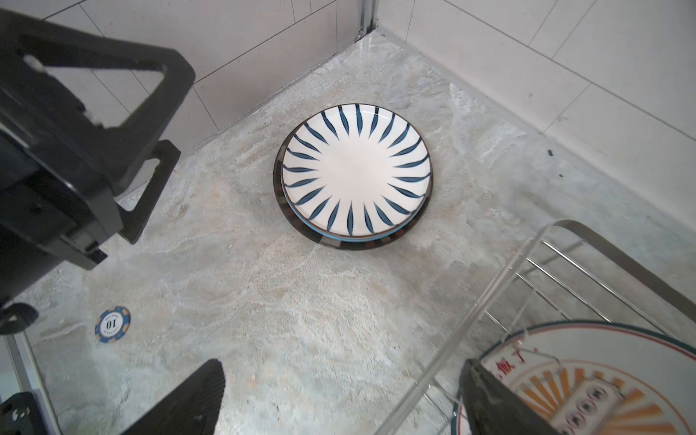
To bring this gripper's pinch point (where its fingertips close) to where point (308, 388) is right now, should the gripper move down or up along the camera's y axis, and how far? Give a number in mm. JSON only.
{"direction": "down", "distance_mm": 115}

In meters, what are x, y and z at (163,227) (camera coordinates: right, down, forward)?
(-0.252, -0.005, 0.354)

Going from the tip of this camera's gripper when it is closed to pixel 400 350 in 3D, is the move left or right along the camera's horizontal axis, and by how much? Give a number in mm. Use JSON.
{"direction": "right", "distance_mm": 74}

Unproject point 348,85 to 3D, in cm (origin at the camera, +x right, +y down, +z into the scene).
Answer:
(2.1, -24.3, 43.7)

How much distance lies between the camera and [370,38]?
481 millimetres

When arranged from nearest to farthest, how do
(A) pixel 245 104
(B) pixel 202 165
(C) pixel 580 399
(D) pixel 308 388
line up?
(C) pixel 580 399
(D) pixel 308 388
(B) pixel 202 165
(A) pixel 245 104

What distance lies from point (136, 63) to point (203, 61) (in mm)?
336

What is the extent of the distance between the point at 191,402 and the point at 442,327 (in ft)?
0.94

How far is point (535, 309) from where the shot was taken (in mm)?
297

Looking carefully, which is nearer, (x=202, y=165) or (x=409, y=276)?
(x=409, y=276)

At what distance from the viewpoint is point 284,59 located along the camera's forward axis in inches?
18.18

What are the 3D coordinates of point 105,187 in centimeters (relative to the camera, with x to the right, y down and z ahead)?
(-9.0, -1.6, 9.5)

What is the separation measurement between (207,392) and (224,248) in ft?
0.93

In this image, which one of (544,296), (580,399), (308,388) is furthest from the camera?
(544,296)

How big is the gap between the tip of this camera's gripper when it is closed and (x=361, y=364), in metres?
0.21

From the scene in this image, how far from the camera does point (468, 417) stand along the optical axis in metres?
0.09

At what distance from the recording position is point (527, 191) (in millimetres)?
351

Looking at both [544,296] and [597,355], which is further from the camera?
[544,296]

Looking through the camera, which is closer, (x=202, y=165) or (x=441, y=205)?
(x=441, y=205)

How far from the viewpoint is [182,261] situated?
1.095ft

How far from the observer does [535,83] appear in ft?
1.21

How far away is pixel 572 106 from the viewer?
1.156ft

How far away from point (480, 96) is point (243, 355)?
0.52 m

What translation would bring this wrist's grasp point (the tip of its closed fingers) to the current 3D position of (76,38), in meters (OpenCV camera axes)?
(-0.114, -0.129, 0.011)

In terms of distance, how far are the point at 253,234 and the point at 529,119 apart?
18.36 inches

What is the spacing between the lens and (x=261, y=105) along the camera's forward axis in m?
0.44

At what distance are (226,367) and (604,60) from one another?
579mm
